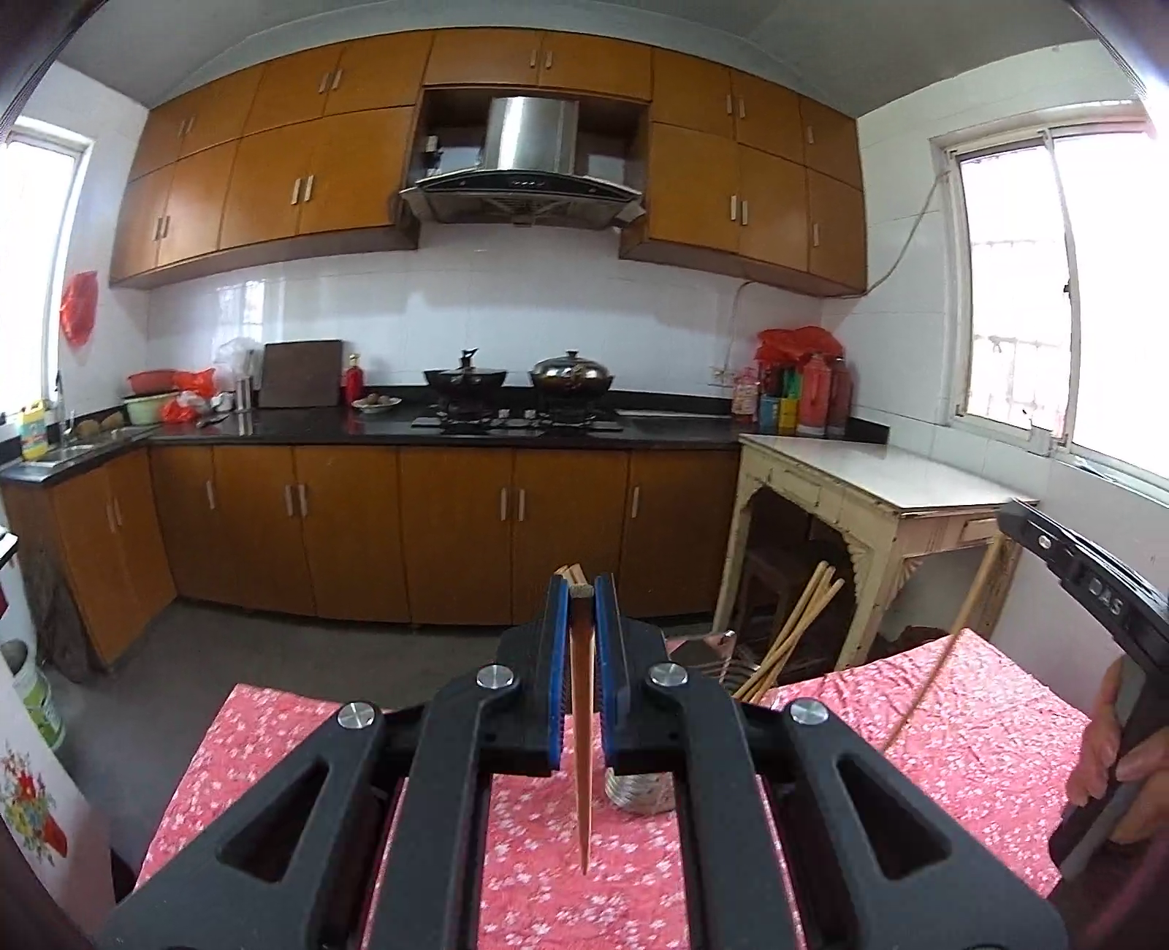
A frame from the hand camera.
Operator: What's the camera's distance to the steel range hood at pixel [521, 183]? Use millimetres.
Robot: roughly 1269mm
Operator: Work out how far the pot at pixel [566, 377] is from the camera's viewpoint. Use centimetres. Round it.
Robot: roughly 154cm
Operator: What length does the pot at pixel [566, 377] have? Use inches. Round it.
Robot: roughly 12in
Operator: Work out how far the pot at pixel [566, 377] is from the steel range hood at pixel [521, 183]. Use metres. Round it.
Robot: roughly 0.71m
